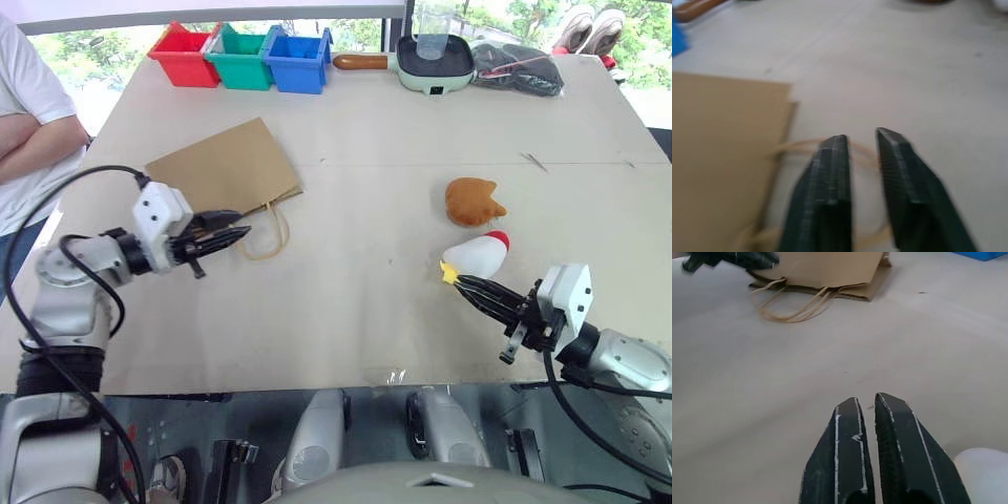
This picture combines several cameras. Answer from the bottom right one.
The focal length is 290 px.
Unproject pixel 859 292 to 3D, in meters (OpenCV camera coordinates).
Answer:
(0.026, -0.115, 0.382)

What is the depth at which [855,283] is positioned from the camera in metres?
0.378

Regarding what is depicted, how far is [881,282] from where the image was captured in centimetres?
41.7

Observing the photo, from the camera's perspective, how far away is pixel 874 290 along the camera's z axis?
394mm

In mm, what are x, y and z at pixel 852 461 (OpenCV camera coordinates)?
(3, 19, 64)

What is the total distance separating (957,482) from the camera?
0.063 meters

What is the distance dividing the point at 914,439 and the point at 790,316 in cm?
30.6

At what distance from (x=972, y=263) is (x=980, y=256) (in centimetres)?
2.9

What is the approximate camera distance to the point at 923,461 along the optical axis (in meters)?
0.064

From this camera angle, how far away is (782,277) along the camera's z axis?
0.407 m

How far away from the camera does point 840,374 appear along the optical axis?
0.861 feet

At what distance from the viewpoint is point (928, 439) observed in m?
0.072

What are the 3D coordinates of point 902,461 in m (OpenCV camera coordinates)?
(0.014, 0.019, 0.063)

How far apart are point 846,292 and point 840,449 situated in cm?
34.7

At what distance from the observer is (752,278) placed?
45.2 centimetres
